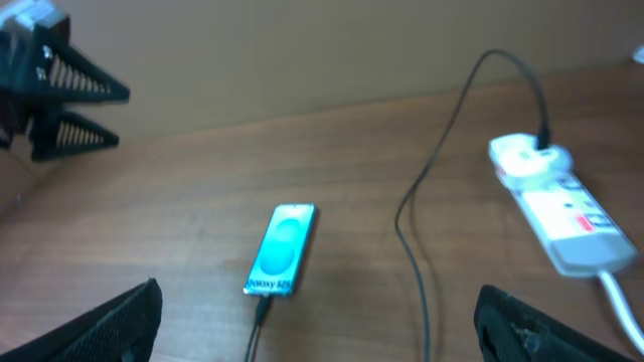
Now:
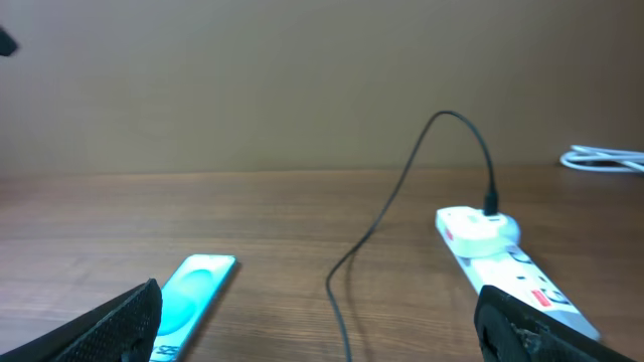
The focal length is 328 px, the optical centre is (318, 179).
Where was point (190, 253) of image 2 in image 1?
[277, 204]
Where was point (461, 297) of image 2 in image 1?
[512, 224]
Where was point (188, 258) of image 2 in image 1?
[276, 209]
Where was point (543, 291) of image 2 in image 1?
[588, 216]
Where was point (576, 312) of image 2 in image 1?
[617, 233]
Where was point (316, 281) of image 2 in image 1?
[385, 220]
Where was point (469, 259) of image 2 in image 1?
[520, 191]
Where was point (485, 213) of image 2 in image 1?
[537, 148]
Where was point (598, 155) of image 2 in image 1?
out of view
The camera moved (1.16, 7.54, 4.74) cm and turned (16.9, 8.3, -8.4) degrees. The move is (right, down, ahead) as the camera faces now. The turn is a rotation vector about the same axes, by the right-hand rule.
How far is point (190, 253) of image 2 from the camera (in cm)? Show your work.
Same point in image 1: (277, 204)
Lens distortion: small
Corrected for the turn = (277, 204) rotated by (-16.9, -8.3, 8.4) degrees = (212, 298)
Disparity in y = 298 − 253 = 45 px
Pixels from centre = 298 − 179 = 119 px
Depth = (focal length × move down − pixels from centre × move ahead) ÷ disparity = (328 × 7.54 − 119 × 4.74) ÷ 45 = (2473.12 − 564.06) ÷ 45 = 1909.06 ÷ 45 = 42.4 cm
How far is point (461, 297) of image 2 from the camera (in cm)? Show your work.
Same point in image 1: (512, 224)
Lens distortion: small
Corrected for the turn = (512, 224) rotated by (-16.9, -8.3, 8.4) degrees = (452, 349)
Disparity in y = 349 − 297 = 52 px
Pixels from centre = 349 − 179 = 170 px
Depth = (focal length × move down − pixels from centre × move ahead) ÷ disparity = (328 × 7.54 − 170 × 4.74) ÷ 52 = (2473.12 − 805.8) ÷ 52 = 1667.32 ÷ 52 = 32.1 cm
